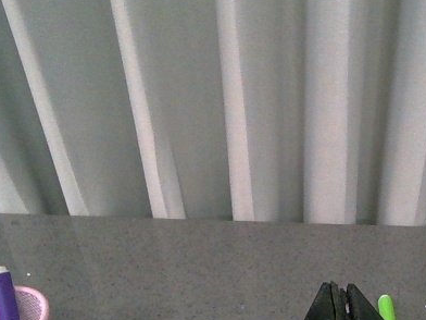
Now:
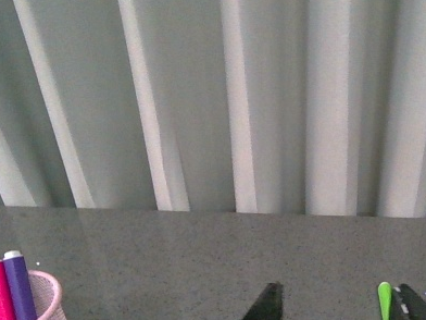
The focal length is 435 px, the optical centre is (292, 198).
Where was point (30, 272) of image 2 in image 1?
[17, 288]
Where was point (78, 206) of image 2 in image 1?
[71, 213]
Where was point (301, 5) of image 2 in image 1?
[299, 9]
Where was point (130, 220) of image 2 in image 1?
[124, 228]
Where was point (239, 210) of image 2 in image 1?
[236, 218]
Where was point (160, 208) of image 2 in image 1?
[155, 216]
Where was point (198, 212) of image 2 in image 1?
[193, 220]
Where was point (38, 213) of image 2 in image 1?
[30, 221]
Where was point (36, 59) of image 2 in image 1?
[26, 63]
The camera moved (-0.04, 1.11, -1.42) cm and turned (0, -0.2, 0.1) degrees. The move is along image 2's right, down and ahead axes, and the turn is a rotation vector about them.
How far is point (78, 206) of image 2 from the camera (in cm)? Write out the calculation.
Same point in image 1: (71, 213)
Lens distortion: small
Corrected for the turn = (71, 213) rotated by (0, 0.2, -0.1) degrees = (73, 213)
Parallax in y = 213 - 206 = 7 px, too small to triangulate
Depth ≈ 67.5 cm
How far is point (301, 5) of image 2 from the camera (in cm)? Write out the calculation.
Same point in image 1: (299, 9)
Lens distortion: small
Corrected for the turn = (299, 9) rotated by (0, 0.2, -0.1) degrees = (300, 9)
Parallax in y = 9 - 5 = 4 px, too small to triangulate
Depth ≈ 53.7 cm
